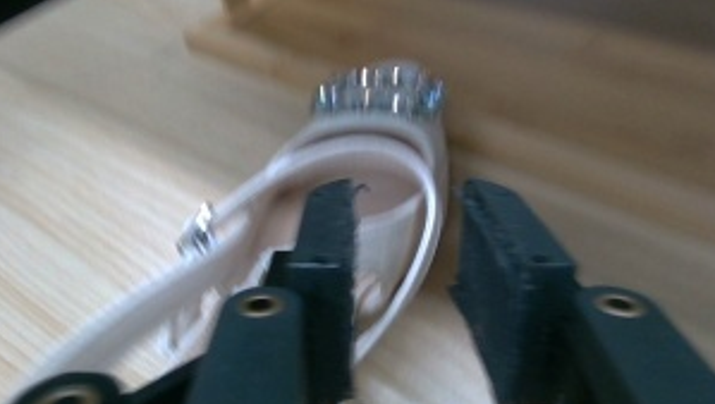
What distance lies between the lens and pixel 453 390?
181mm

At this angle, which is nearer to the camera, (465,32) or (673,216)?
(673,216)

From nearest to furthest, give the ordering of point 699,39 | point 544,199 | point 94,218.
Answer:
point 544,199 → point 94,218 → point 699,39

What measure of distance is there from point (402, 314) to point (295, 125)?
0.418 feet

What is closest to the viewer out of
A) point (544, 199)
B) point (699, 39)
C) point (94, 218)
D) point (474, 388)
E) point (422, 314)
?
point (474, 388)

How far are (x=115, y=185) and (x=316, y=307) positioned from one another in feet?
0.740

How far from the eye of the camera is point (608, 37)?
29.6 centimetres

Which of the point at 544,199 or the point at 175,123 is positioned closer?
the point at 544,199

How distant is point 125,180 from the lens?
10.55 inches

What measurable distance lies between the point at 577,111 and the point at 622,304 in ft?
0.689

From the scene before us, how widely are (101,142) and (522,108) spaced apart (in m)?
0.230

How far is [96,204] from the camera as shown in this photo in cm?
25.9

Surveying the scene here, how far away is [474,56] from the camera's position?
0.297 metres

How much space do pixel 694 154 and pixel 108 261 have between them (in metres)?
0.269

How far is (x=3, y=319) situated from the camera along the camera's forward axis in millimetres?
219

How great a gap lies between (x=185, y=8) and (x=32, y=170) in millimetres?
172

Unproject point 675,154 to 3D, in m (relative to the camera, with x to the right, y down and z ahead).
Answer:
(0.145, -0.022, 0.234)

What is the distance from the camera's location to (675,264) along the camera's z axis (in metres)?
0.202

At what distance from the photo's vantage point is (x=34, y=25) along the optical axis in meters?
0.395

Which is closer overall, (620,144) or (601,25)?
(620,144)

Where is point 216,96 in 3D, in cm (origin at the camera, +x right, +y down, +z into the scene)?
(-8.3, -6.2, 30.7)

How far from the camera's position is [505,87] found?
27.6 cm

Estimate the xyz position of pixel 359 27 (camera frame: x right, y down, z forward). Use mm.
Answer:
(2, -112, 330)
